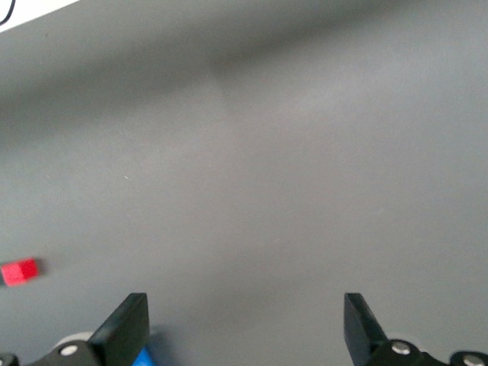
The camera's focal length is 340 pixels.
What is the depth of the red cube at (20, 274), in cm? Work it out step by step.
Actual span ≈ 4.3 cm
Edges: (17, 261), (23, 283)
Span in pixels = √((23 - 17)² + (283 - 261)²) = 23 px
Depth = focal length · actual span / span in pixels = 340 · 4.3 / 23 = 63.6 cm
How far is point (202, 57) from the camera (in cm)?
56.9
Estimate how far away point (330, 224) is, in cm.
59.3
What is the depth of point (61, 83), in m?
0.588
